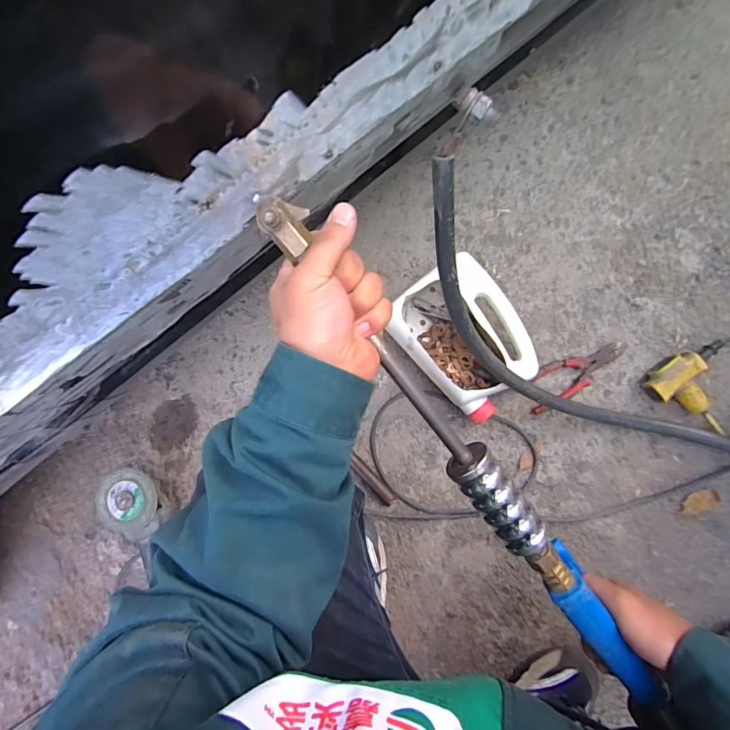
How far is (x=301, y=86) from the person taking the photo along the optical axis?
0.888 ft

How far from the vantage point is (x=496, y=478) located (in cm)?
36.6

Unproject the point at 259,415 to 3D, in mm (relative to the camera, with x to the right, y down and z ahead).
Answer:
(-71, 34, 290)

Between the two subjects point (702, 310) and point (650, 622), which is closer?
point (650, 622)

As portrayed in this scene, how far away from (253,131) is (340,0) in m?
0.086

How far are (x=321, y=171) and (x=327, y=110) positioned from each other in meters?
0.048

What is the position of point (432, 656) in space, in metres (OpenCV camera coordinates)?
(0.108, 0.463, 0.682)

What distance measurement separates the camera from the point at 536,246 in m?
0.740

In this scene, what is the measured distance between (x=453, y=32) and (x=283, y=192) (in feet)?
0.555

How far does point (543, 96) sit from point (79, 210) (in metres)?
0.820

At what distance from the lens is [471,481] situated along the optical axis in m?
0.365

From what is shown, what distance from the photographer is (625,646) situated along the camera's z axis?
0.403m

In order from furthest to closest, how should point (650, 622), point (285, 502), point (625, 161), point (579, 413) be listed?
1. point (625, 161)
2. point (579, 413)
3. point (650, 622)
4. point (285, 502)

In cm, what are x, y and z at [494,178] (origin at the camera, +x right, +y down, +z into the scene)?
(23.0, -33.2, 76.3)

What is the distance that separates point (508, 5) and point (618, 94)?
1.907ft

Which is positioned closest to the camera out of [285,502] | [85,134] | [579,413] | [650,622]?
[85,134]

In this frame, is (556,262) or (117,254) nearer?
(117,254)

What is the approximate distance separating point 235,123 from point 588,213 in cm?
67.3

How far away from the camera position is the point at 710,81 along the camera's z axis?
747 millimetres

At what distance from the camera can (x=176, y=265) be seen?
0.319 m

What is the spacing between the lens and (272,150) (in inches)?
11.62

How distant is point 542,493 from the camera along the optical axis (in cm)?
69.0

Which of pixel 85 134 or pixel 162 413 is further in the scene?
pixel 162 413
